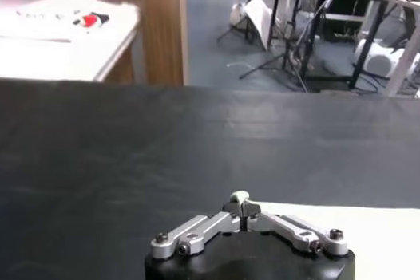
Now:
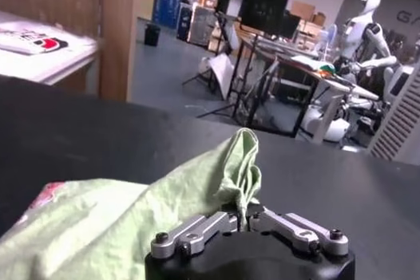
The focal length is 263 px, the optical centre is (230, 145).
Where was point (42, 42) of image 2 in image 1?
[81, 21]
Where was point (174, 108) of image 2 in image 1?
[216, 69]
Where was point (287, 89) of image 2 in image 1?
[334, 25]
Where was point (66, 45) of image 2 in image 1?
[107, 18]
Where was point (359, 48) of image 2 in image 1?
out of view
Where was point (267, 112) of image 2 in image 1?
[316, 56]
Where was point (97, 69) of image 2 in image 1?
[141, 42]
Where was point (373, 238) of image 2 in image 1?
out of view
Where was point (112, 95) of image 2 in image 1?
[164, 71]
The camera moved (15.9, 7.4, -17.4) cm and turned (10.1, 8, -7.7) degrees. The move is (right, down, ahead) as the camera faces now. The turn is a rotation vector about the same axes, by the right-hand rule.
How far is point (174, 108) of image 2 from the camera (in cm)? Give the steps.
Match in image 1: (216, 69)
Lens distortion: small
With the camera's turn undone = (216, 69) rotated by (-10.1, -8, 7.7) degrees = (187, 113)
Parallax in x = 187 - 174 = 13 px
Pixels from centre = 187 - 230 = -43 px
Depth = (focal length * move right - pixels from centre * move ahead) / parallax = (263 * 15.9 - (-43) * (-17.4)) / 13 = (4181.7 - 748.2) / 13 = 3433.5 / 13 = 264.1 cm
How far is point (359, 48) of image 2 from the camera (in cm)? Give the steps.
Match in image 1: out of view, so can't triangulate
Depth: about 265.9 cm
